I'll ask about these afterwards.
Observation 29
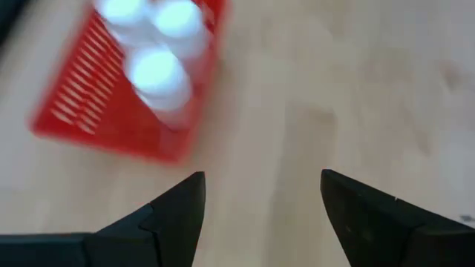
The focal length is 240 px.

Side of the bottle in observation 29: left.
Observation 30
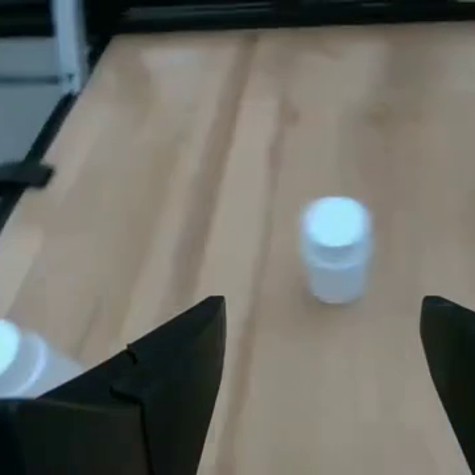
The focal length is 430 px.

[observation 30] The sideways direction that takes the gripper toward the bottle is right.
